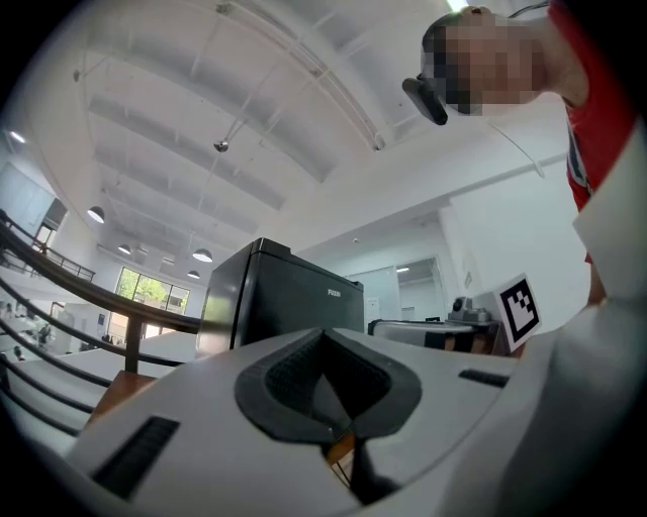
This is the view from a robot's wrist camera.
What's the camera's distance to the point at (432, 141) in m?
Answer:
1.54
How far is the point at (199, 178) from where the picture was taken in m?
Answer:
2.75
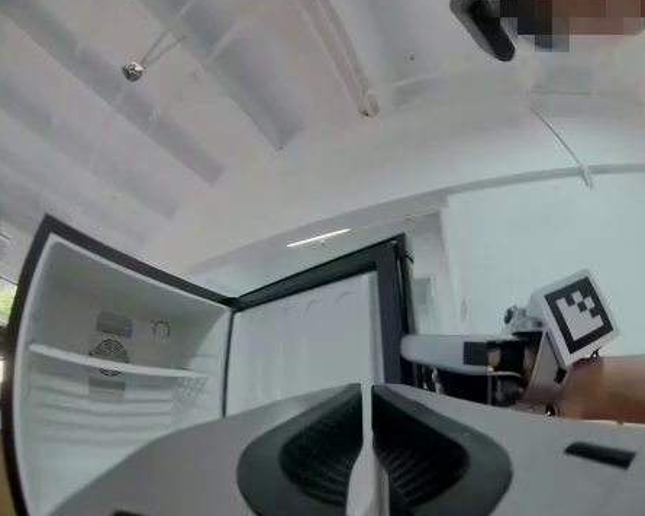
What's the camera's distance to the point at (506, 150) in m?
Answer:
1.27
How far is the point at (500, 157) from where the picture was taken in m?
Answer:
1.27
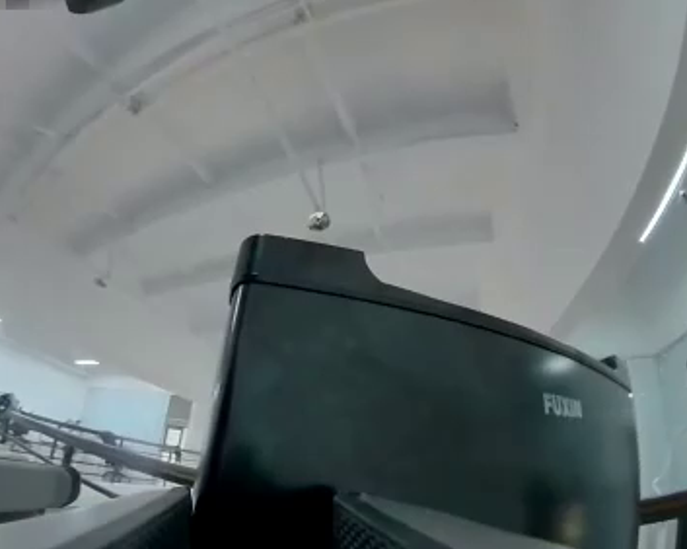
What's the camera's distance to the point at (222, 263) in m?
Answer:
4.19
How far is the point at (390, 392) from where the picture was taken in m?
Answer:
0.11
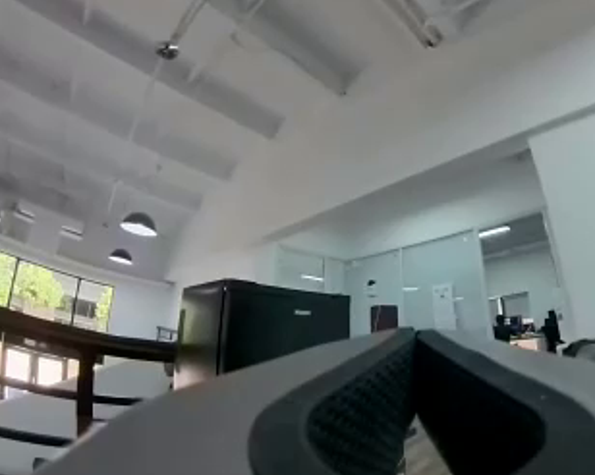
What's the camera's distance to the point at (369, 6) in m?
Answer:
2.19
How far is the point at (354, 91) from where the picture was taken in m?
Answer:
3.12
